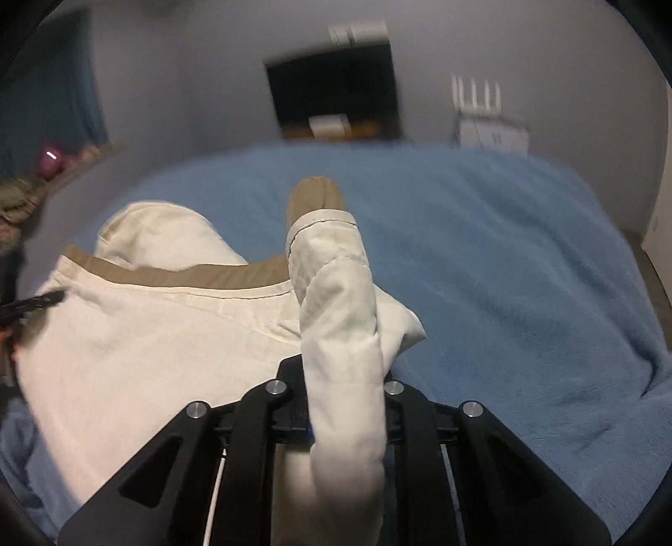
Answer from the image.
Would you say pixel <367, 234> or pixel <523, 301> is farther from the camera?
pixel <367, 234>
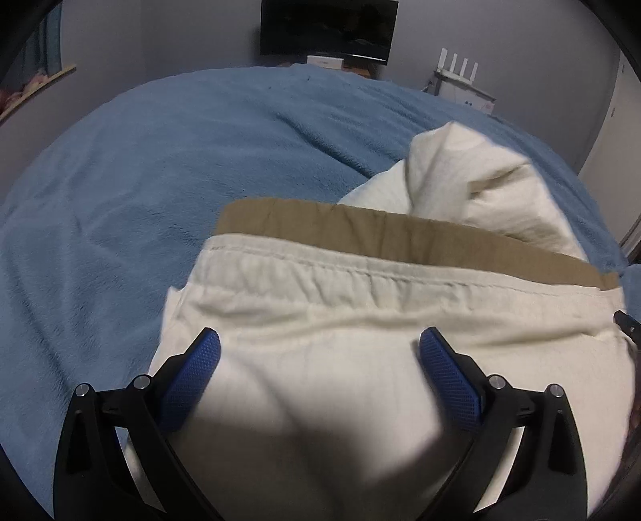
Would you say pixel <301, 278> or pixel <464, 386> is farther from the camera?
pixel <301, 278>
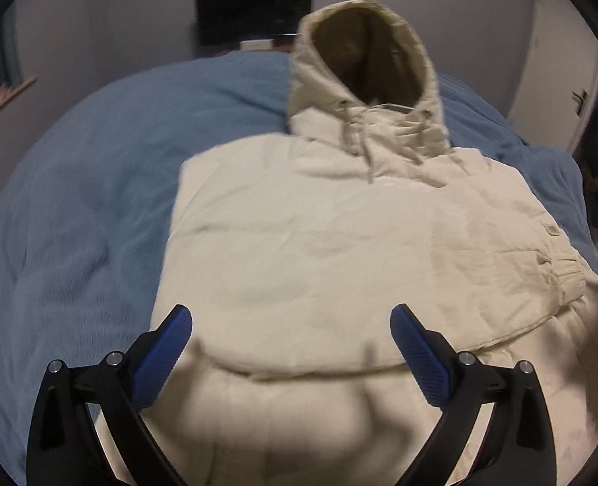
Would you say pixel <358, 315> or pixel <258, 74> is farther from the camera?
pixel <258, 74>
